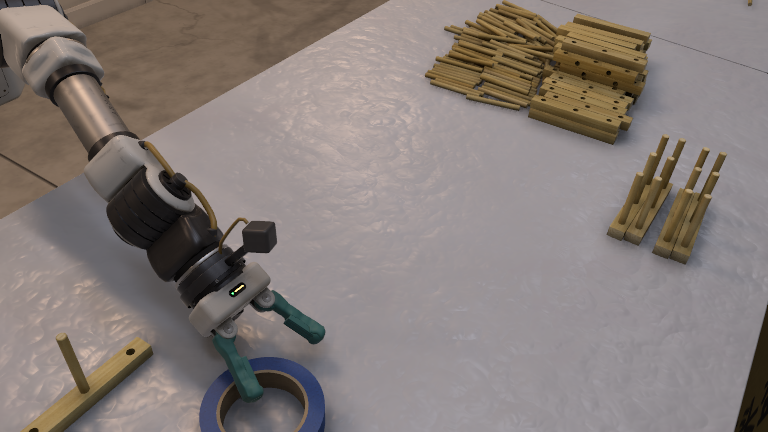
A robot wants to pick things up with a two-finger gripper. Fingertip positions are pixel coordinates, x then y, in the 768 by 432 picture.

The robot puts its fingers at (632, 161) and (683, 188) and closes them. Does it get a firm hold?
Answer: Yes

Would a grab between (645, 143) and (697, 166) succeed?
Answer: No

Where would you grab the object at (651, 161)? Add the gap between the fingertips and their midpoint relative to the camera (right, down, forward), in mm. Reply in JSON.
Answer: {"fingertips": [[635, 168], [674, 183]], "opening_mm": 50, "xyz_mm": [347, -51, 813]}

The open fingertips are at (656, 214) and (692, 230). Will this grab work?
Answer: No

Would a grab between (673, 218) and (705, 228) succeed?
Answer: Yes

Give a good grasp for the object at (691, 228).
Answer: [[693, 184], [706, 226]]

